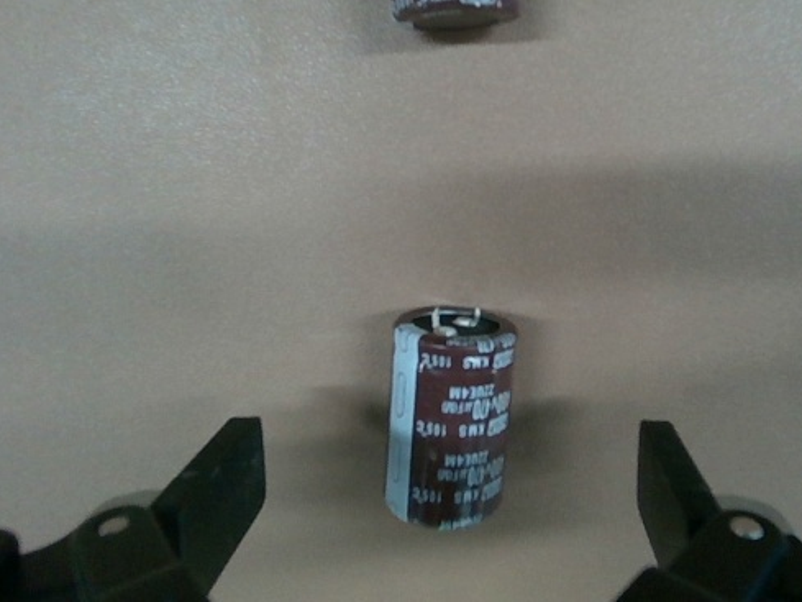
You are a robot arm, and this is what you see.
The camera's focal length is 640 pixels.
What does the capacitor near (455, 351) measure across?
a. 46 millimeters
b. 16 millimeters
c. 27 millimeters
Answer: c. 27 millimeters
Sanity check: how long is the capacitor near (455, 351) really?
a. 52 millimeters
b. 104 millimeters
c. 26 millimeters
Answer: a. 52 millimeters
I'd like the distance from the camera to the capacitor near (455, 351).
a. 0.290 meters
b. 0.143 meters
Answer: b. 0.143 meters
